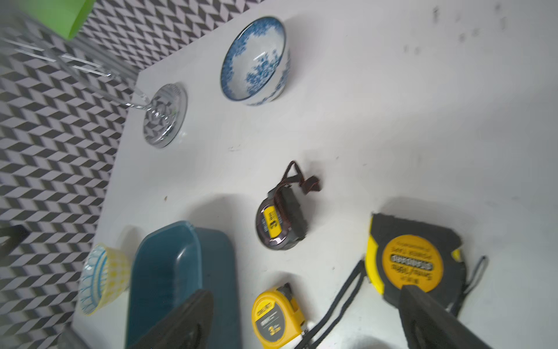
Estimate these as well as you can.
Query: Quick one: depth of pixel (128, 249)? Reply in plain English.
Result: The distance between the lens and pixel (128, 249) is 43.6 centimetres.
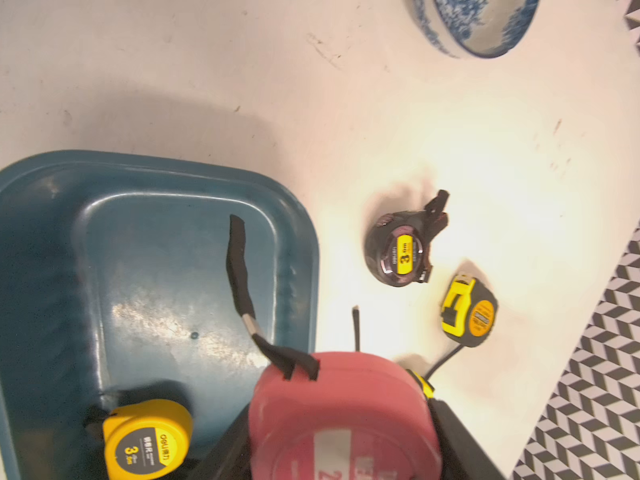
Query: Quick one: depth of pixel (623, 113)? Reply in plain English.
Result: The distance between the lens and pixel (623, 113) is 43.2 centimetres.
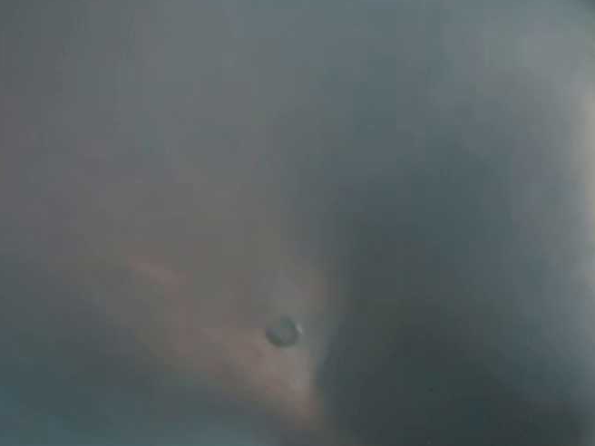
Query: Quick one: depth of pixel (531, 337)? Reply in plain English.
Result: The distance between the lens and pixel (531, 337) is 10.3 centimetres.
